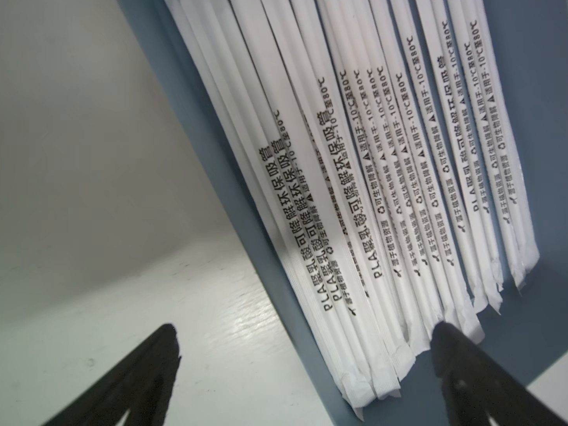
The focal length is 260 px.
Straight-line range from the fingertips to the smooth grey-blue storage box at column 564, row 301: 0.18 m.
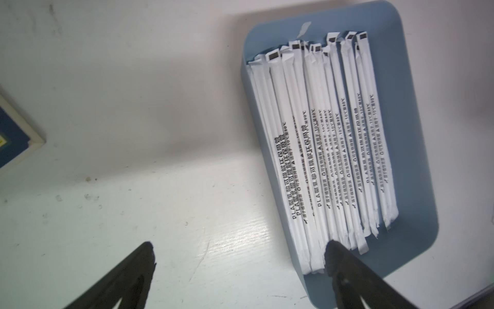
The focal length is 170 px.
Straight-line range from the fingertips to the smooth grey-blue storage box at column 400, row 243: 0.24 m.
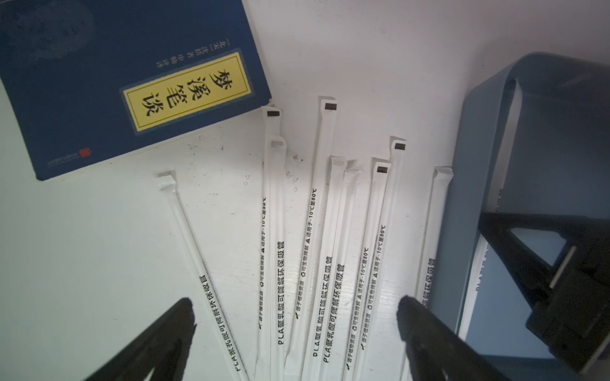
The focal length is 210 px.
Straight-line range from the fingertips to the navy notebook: 0.20 m.
